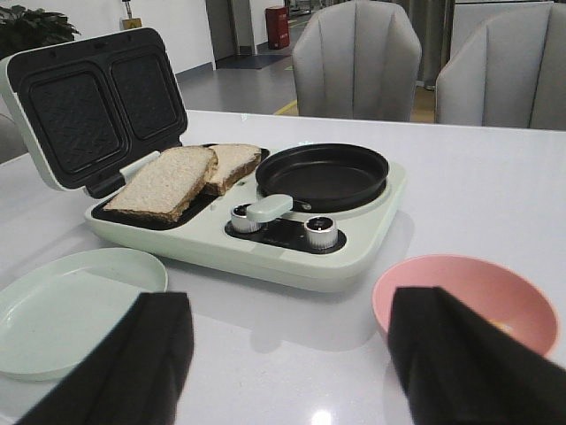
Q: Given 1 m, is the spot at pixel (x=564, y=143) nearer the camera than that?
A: yes
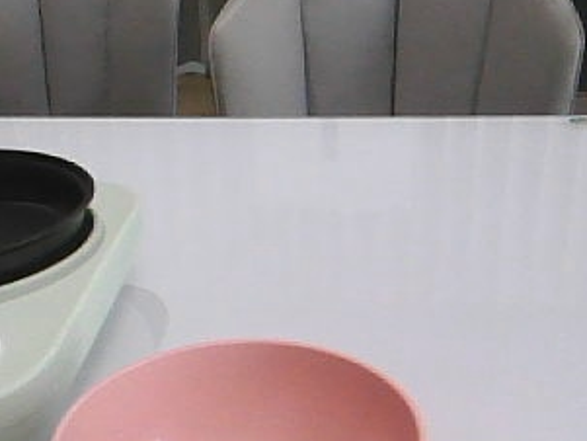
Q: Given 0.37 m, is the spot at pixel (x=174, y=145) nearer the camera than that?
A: no
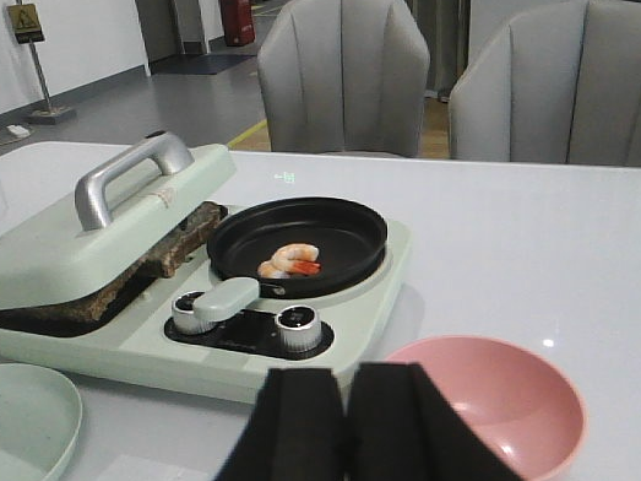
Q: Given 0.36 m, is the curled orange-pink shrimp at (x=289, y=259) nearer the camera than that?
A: no
